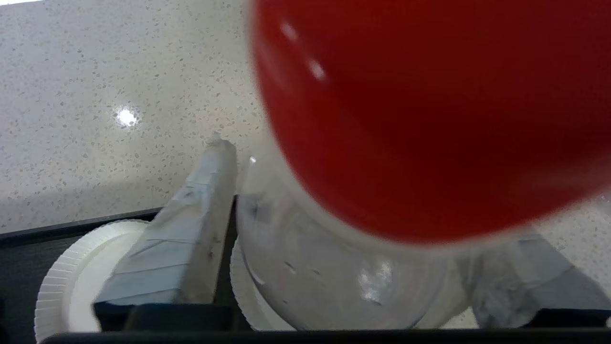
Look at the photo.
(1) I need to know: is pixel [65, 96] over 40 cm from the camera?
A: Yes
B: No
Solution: B
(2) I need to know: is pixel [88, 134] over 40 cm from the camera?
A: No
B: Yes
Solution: A
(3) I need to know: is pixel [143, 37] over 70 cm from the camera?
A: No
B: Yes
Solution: A
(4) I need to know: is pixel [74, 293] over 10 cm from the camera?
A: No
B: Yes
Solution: B
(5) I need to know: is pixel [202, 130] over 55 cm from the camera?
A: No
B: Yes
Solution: A
